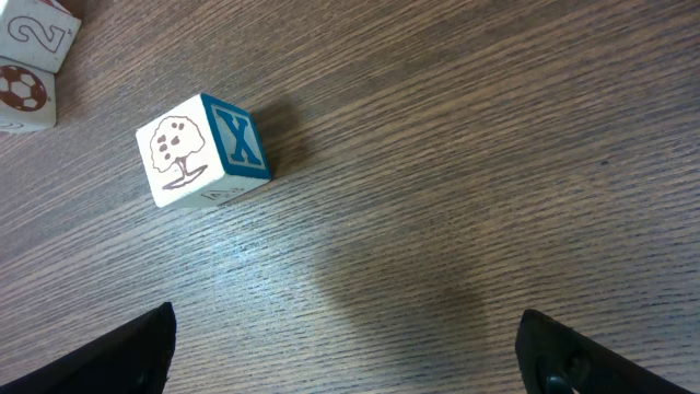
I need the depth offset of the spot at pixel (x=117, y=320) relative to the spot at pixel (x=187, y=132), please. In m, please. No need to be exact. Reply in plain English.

The gap is 0.05 m.

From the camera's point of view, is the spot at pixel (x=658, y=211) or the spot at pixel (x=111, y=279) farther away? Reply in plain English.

The spot at pixel (x=111, y=279).

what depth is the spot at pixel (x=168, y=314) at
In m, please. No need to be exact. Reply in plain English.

That's 0.09 m.

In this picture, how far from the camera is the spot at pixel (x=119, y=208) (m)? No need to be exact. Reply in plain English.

0.17 m.

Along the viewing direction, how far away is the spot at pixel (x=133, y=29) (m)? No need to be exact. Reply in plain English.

Maybe 0.17 m.

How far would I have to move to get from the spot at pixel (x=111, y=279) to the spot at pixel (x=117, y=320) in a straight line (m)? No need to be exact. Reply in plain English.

About 0.02 m apart.

